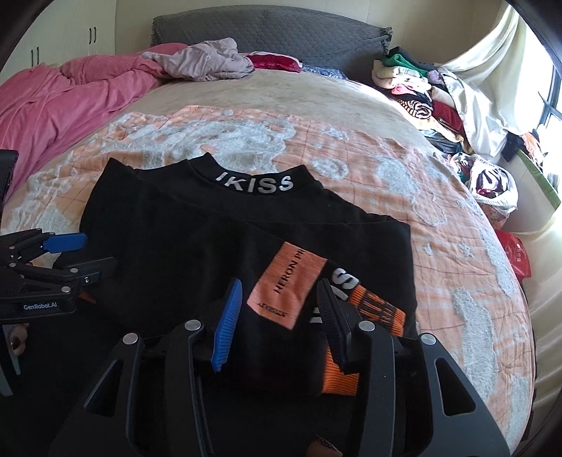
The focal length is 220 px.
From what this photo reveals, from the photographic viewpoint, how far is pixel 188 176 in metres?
0.243

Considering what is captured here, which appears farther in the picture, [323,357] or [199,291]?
[199,291]

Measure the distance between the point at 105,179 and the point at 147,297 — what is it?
170 mm

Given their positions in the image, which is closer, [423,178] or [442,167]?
[423,178]

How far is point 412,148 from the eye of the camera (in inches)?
18.57

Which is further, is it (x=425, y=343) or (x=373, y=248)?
(x=373, y=248)

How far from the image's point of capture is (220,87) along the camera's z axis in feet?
2.205

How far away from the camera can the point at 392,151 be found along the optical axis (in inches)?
16.61

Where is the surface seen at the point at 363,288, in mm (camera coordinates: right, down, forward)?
(70, 48, 165)

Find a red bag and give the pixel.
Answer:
[516,253]

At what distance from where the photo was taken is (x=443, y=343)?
14.4 centimetres

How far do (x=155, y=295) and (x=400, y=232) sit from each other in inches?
9.72

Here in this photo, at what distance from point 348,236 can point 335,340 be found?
0.150m

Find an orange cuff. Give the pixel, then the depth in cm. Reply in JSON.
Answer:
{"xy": [341, 380], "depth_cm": 11.8}

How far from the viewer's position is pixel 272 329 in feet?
0.477

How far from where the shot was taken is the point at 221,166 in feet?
0.867

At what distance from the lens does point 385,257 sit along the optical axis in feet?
0.642

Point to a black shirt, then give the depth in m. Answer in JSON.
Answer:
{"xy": [193, 239], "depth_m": 0.180}

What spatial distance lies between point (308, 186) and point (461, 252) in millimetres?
250

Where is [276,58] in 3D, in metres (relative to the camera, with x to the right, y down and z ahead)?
(-0.018, -1.180, 1.141)

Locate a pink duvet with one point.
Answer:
[70, 102]
